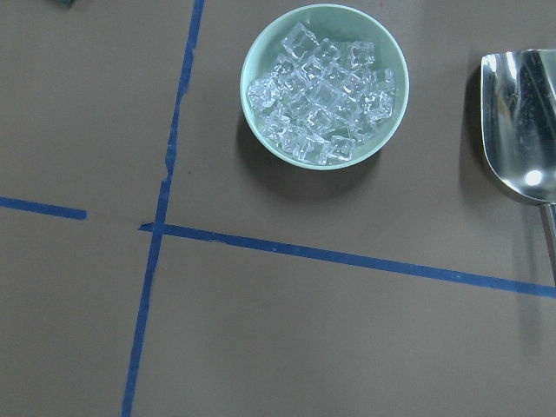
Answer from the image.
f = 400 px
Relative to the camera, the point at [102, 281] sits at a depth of 0.39 metres.
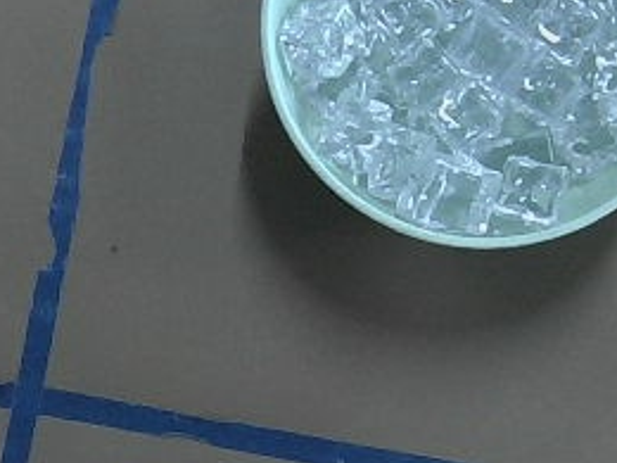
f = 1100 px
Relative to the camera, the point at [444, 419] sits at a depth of 0.38 metres.
